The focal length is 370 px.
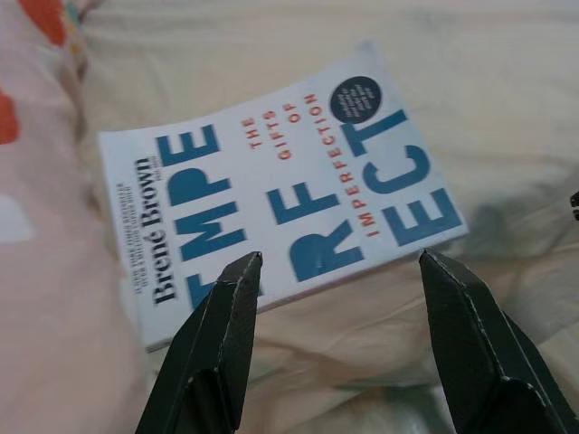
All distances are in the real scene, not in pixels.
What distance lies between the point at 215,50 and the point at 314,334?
27.8 centimetres

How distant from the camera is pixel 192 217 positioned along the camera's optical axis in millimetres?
223

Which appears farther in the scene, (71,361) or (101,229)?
(101,229)

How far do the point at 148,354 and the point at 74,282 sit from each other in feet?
0.188

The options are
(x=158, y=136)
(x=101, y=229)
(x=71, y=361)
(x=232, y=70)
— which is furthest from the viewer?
(x=232, y=70)

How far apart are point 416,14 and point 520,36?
0.091 metres

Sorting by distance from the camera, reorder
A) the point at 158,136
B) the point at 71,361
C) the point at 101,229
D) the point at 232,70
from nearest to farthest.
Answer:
the point at 71,361 → the point at 101,229 → the point at 158,136 → the point at 232,70

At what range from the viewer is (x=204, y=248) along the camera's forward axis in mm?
215

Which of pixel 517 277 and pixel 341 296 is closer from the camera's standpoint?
pixel 341 296

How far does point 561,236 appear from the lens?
261 mm

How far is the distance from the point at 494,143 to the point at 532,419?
0.225 meters

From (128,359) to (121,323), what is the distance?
0.018 meters

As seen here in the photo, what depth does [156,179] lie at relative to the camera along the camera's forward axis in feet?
0.770

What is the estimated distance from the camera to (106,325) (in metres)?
0.162

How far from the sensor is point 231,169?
237mm

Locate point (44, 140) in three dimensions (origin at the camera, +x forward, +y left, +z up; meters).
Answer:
(0.195, 0.132, 0.040)

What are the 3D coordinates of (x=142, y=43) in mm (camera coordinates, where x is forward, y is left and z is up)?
(377, 154, 177)

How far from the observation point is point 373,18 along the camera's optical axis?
0.346 metres

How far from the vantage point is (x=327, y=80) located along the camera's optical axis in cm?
25.1

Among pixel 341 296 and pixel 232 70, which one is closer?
pixel 341 296

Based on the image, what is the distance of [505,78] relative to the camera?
28.2cm

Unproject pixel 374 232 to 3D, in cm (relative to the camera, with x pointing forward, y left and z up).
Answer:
(21.1, -4.6, -1.0)

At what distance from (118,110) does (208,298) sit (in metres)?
0.287
